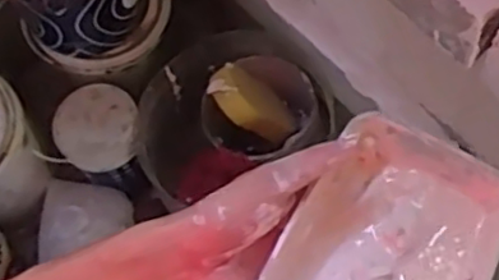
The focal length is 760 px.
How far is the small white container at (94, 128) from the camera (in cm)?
96.1
